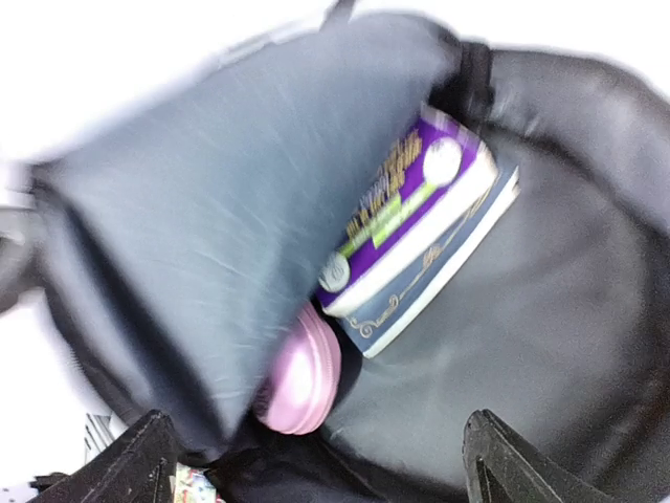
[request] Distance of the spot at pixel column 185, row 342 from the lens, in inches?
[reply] 6.5 inches.
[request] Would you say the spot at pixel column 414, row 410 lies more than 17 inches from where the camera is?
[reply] Nope.
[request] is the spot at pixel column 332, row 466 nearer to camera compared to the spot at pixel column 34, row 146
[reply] Yep.
